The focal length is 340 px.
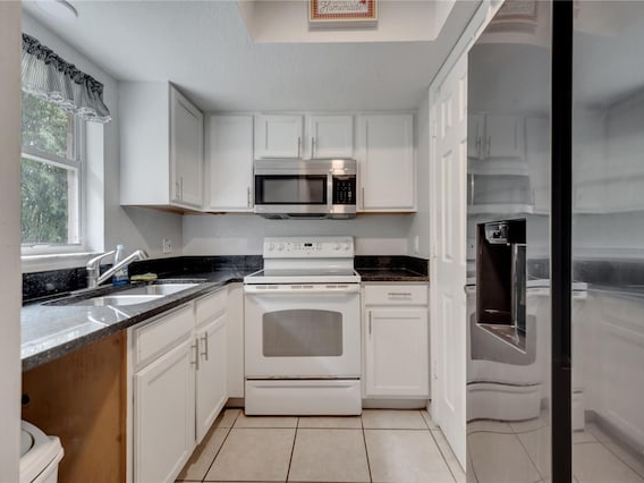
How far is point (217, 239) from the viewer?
2.94 metres

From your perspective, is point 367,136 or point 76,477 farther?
point 367,136

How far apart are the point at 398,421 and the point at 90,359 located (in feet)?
5.92

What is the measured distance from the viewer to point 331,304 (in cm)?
225

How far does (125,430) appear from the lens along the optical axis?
3.94ft

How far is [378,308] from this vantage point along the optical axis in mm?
2286

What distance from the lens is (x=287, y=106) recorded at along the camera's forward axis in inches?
99.6

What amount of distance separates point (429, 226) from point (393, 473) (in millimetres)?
1406

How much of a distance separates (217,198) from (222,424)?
1.58 m

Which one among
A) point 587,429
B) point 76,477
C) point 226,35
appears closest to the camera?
point 587,429

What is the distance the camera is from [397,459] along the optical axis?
71.1 inches

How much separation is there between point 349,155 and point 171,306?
1.71m

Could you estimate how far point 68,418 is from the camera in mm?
1127

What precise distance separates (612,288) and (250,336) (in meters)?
2.08

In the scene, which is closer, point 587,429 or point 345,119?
point 587,429

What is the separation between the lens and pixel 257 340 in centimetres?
227

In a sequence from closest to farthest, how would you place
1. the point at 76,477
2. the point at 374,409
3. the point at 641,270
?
1. the point at 641,270
2. the point at 76,477
3. the point at 374,409

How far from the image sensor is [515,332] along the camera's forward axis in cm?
79

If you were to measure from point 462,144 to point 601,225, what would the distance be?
1.23m

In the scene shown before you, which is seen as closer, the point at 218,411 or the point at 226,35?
the point at 226,35

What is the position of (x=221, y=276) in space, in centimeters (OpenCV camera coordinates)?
(-72, 25, 244)

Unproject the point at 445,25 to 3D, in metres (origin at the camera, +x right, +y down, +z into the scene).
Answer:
(0.58, -1.02, 1.59)

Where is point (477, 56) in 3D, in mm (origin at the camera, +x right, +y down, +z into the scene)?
(429, -510, 922)
